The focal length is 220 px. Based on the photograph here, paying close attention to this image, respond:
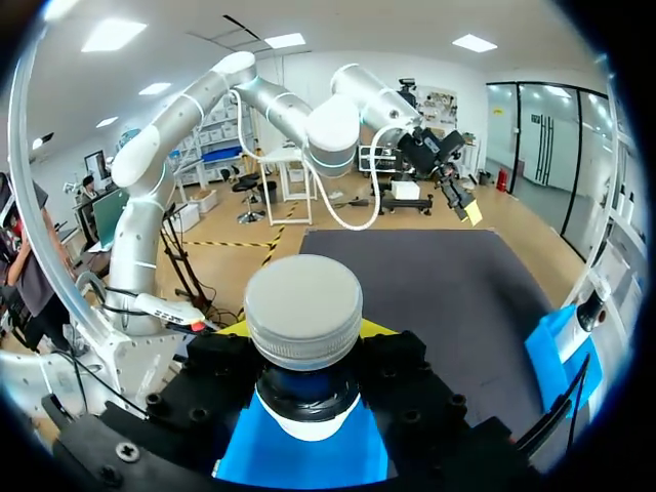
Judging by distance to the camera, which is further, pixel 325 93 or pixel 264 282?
pixel 325 93

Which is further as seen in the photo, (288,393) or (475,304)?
(475,304)

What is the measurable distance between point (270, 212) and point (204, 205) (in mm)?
1183

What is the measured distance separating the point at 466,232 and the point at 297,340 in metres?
0.739

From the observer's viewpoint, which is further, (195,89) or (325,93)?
(325,93)

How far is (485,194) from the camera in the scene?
9.527 ft

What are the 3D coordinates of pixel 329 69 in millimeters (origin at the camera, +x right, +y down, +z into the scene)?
(254, -3205, 3128)

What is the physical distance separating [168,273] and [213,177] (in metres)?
3.006

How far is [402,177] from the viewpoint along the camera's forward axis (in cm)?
237.8

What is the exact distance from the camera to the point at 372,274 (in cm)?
47.8

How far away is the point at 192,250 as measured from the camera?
6.651 feet

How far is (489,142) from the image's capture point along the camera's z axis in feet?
10.781

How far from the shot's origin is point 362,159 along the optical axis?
3.477 meters

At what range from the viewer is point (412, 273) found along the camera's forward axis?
46.9 centimetres

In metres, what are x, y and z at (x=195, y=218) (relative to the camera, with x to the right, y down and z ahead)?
(-1.564, -0.276, 2.498)

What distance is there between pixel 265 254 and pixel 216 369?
1.869 meters

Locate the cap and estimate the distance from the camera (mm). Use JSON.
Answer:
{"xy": [303, 309], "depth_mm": 70}

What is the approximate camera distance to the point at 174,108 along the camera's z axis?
347 millimetres
